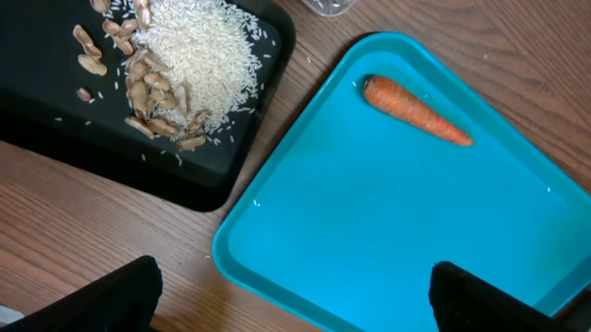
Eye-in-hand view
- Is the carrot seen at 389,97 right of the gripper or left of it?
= right
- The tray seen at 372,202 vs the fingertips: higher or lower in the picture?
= higher
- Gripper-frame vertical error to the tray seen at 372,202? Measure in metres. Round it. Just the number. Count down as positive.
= 0.11
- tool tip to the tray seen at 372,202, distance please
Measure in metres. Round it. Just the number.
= 0.25
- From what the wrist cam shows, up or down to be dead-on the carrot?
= up
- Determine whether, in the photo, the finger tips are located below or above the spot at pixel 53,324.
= above
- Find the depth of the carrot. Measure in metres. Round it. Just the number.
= 0.27
